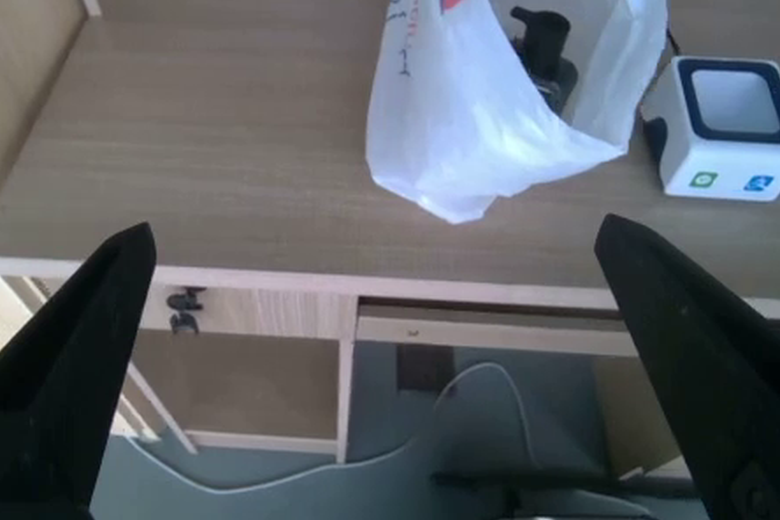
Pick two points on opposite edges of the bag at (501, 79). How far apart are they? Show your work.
Real size ≈ 20.3 cm
Opposite edges: (375, 79), (649, 79)
Size in pixels = 649 - 375 = 274 px
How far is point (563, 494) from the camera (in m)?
1.03
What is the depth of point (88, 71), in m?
0.60
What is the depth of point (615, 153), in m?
0.39
